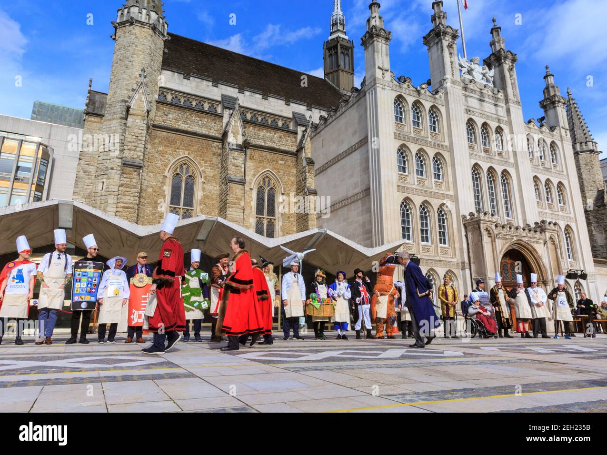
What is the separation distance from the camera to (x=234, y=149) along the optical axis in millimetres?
20887

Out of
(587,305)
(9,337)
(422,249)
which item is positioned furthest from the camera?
(422,249)

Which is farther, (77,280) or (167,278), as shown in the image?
(77,280)

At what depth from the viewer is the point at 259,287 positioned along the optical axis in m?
7.02

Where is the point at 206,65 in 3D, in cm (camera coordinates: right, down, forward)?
(-727, -1219, 2913)

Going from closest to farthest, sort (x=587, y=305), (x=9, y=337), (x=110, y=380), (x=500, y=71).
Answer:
(x=110, y=380) < (x=9, y=337) < (x=587, y=305) < (x=500, y=71)

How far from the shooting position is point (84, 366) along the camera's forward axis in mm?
4339

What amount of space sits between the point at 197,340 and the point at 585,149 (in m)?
38.9

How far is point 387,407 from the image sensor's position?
2.44m

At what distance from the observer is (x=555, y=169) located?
88.0 feet

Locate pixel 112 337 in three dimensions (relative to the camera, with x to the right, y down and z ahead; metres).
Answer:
(-4.11, 2.37, 8.34)

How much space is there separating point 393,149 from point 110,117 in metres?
14.6

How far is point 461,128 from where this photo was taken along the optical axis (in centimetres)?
2300

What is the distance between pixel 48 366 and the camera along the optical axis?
4384 mm

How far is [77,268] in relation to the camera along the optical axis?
7987 millimetres

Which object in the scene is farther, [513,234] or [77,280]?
[513,234]

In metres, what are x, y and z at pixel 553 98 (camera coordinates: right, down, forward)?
(18.47, -9.49, 28.49)

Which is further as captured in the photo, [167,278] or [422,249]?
[422,249]

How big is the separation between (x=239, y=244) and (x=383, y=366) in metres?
2.98

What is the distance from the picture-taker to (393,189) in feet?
66.4

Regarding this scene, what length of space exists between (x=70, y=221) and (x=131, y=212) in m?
4.95

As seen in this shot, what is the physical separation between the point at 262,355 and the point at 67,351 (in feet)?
10.3

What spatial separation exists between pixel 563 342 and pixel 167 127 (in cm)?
2009
